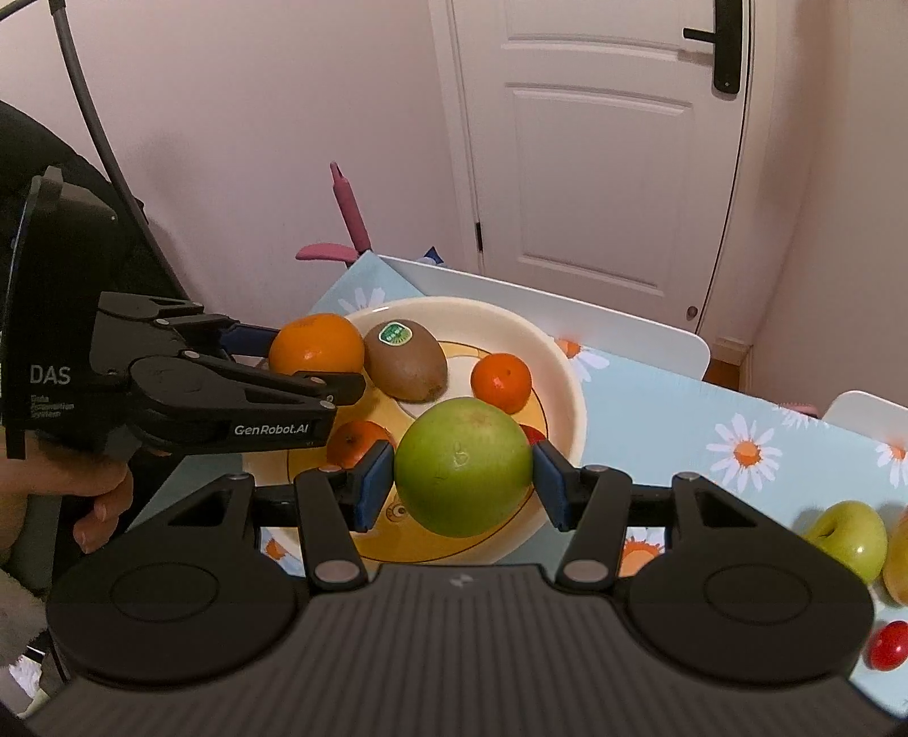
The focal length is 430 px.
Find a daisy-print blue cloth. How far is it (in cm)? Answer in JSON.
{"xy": [681, 431], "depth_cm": 23.9}
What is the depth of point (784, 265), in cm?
88.6
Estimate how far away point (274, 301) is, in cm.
82.0
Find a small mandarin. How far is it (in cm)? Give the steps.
Location: (501, 383)
Endpoints: (474, 365), (530, 395)
Size in the image = sqrt((530 - 474)^2 + (395 - 365)^2) = 64 px
True size ≈ 3.8 cm
Distance from the camera = focal length * true size / size in the image = 430 * 3.8 / 64 = 25.5 cm
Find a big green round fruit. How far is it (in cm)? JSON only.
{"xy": [464, 466], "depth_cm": 12.2}
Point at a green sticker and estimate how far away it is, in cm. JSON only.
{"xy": [395, 334], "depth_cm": 26.8}
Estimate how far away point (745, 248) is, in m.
0.94
